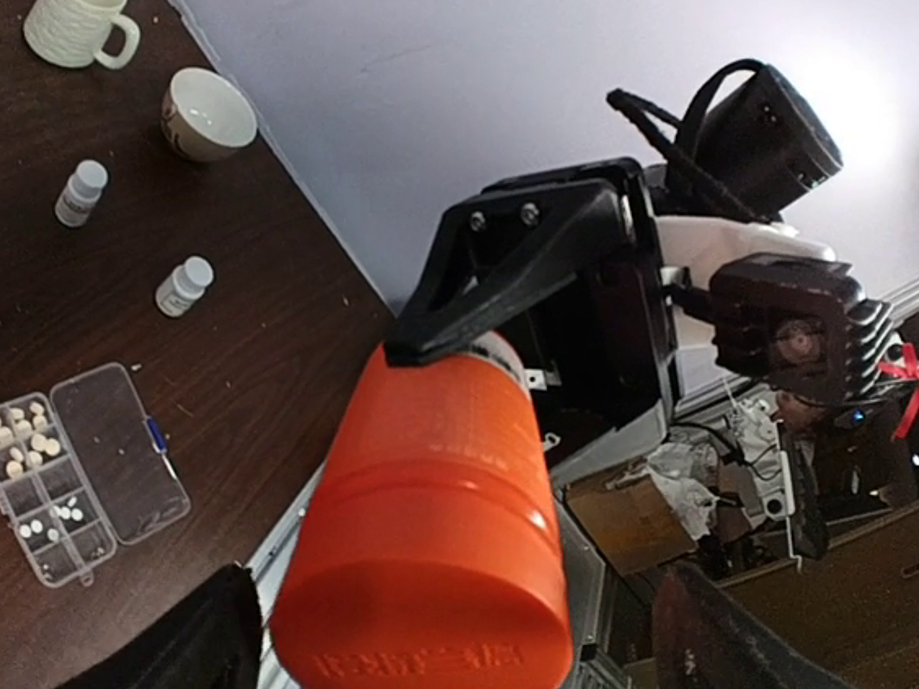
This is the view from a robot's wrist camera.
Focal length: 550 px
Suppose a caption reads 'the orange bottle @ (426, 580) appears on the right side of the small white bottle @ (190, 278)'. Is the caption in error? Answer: no
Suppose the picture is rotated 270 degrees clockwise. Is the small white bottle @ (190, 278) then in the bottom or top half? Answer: bottom
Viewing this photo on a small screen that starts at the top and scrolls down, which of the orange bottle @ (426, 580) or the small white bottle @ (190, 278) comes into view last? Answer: the orange bottle
